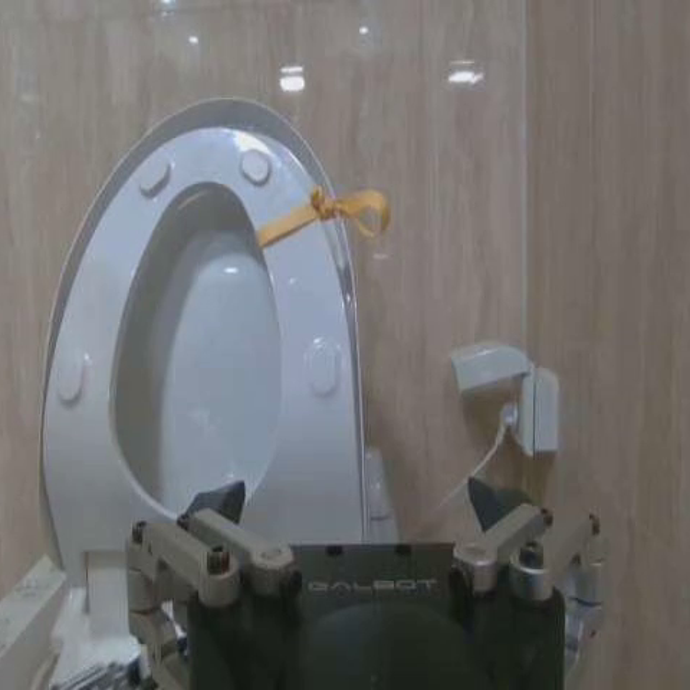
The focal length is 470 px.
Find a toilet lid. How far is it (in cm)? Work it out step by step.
Location: (200, 360)
Edges: (49, 346), (355, 324)
Span in the image = √((355 − 49)² + (346 − 324)²) = 307 px
Real span ≈ 37.0 cm
Depth = focal length × real span / span in the image = 470 × 37.0 / 307 = 56.6 cm
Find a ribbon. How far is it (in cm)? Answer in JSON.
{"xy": [362, 201], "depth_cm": 52.3}
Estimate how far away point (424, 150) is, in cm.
84.7
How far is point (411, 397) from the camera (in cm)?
86.0
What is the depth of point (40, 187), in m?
0.870
